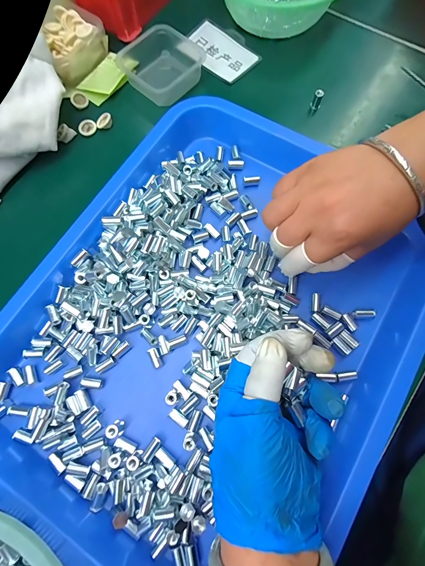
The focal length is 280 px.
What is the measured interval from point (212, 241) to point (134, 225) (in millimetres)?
74

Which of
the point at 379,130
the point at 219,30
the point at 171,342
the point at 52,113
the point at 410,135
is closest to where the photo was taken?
the point at 410,135

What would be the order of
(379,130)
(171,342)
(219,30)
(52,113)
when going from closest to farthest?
(171,342) < (52,113) < (379,130) < (219,30)

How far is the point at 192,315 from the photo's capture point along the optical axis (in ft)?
0.82

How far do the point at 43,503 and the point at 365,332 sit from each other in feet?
0.92

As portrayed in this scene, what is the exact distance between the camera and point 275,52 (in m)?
0.35

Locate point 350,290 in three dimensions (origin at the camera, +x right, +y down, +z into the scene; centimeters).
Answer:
(12.6, 0.7, 25.7)

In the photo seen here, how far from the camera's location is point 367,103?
32.1cm

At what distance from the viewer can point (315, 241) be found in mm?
196

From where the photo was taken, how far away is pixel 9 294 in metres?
0.30

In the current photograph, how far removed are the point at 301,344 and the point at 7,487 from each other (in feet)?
0.74

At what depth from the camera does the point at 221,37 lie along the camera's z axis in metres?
0.35

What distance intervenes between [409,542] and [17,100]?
462 millimetres

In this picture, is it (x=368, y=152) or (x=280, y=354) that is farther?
(x=368, y=152)

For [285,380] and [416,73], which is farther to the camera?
[416,73]

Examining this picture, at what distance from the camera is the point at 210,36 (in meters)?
0.35

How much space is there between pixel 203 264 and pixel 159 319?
0.07 metres

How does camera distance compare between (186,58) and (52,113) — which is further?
(186,58)

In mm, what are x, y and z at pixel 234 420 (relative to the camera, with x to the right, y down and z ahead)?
(11, 73, 150)

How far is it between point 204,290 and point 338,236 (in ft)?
0.39

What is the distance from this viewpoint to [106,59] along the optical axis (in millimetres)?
345

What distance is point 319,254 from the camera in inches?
7.80

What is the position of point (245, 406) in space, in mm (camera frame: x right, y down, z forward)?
(18, 65, 149)
